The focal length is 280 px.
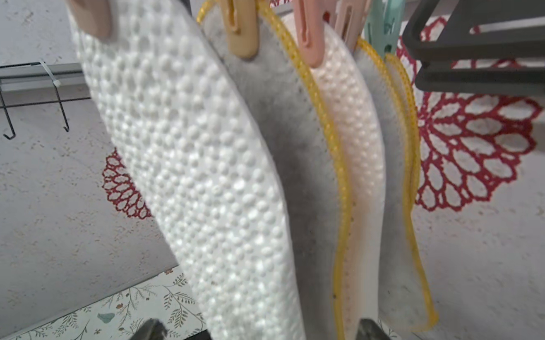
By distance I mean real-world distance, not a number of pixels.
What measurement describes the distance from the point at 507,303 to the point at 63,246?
0.690 meters

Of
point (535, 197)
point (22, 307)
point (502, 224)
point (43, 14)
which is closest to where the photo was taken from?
point (535, 197)

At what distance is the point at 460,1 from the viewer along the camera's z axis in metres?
0.254

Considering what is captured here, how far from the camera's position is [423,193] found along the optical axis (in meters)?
0.368

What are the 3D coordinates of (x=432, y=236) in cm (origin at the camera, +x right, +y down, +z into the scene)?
(20.7, 8.1, 37.0)

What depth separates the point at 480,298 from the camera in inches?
13.40

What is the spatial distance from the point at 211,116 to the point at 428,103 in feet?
1.099

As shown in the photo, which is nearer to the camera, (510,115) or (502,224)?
(510,115)

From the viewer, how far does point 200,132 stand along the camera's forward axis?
77 mm

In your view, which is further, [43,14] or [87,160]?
[87,160]

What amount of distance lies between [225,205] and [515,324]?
39.7 cm

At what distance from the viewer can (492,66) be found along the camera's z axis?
214 mm

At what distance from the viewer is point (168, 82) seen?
0.074 meters

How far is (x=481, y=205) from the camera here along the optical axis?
0.318 m

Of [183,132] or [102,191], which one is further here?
[102,191]

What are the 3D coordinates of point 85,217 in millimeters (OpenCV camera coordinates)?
(-365, 87, 519)

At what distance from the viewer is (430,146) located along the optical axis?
1.143 ft

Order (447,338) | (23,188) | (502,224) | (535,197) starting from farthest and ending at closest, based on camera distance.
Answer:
(23,188) → (447,338) → (502,224) → (535,197)

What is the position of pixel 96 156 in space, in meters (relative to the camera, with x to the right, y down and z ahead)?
(-0.333, -0.024, 0.508)

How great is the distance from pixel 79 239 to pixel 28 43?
327 millimetres

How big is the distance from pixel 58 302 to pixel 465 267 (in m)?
0.695

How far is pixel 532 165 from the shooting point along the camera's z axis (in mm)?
275

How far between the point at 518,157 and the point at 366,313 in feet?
0.858
